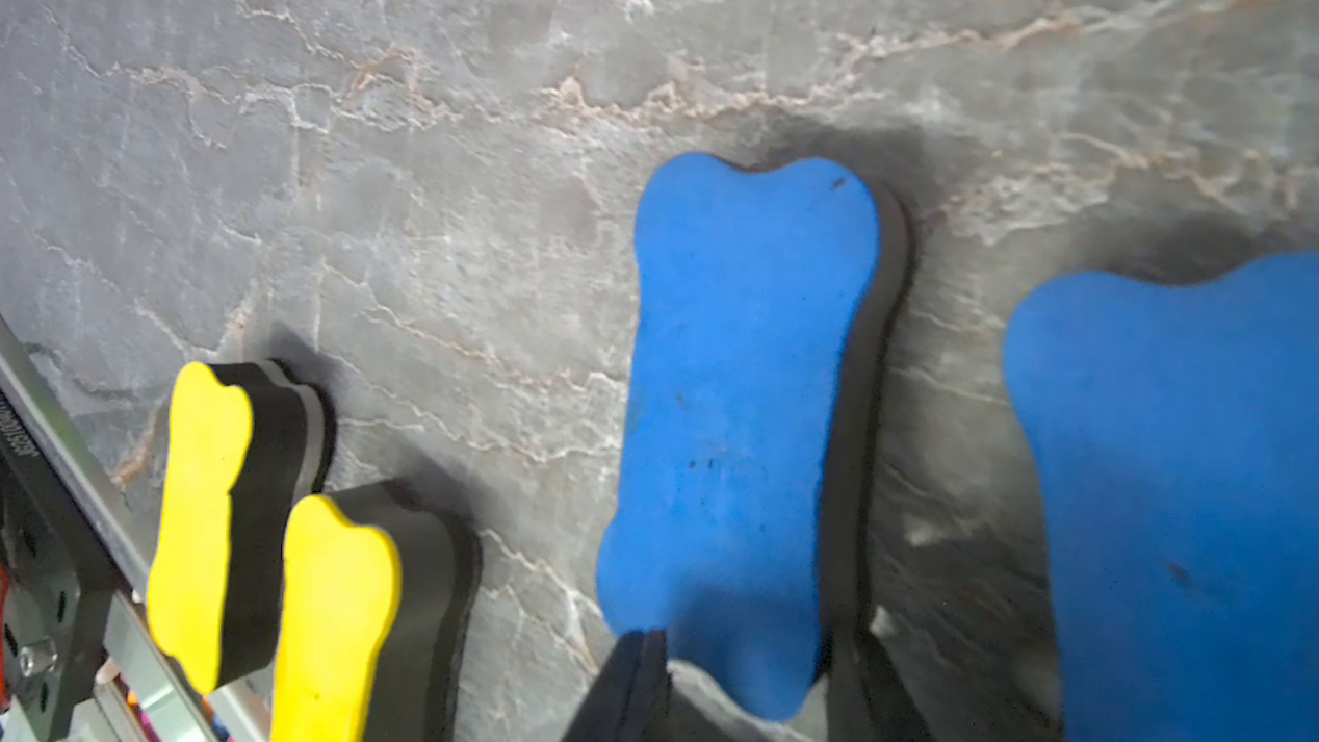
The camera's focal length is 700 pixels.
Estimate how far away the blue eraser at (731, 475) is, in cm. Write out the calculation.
Real size: about 6.3 cm
Edge pixels: (700, 667), (781, 168)
Size in pixels = sqrt((781 - 700)^2 + (667 - 168)^2) = 506 px
Depth = focal length * real size / size in pixels = 700 * 6.3 / 506 = 8.7 cm
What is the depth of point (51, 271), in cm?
26.9
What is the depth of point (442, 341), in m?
0.155
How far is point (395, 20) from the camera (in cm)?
16.5
